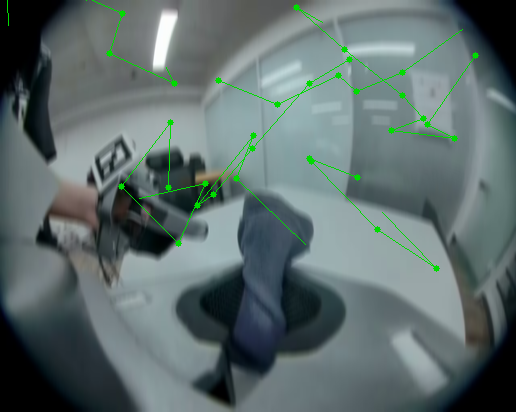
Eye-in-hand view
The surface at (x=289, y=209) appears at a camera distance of 115 millimeters.
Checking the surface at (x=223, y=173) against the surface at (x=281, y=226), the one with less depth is the surface at (x=281, y=226).
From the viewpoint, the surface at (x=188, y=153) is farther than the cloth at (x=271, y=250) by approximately 2727 millimeters.
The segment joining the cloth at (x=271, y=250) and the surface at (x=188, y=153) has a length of 3576 millimeters.
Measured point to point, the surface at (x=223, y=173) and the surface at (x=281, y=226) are 1863 millimeters apart.
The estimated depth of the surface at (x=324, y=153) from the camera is 1058 millimeters.
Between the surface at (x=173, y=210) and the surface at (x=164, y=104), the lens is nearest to the surface at (x=173, y=210).
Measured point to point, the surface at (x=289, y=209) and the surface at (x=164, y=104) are 3999 millimeters apart.
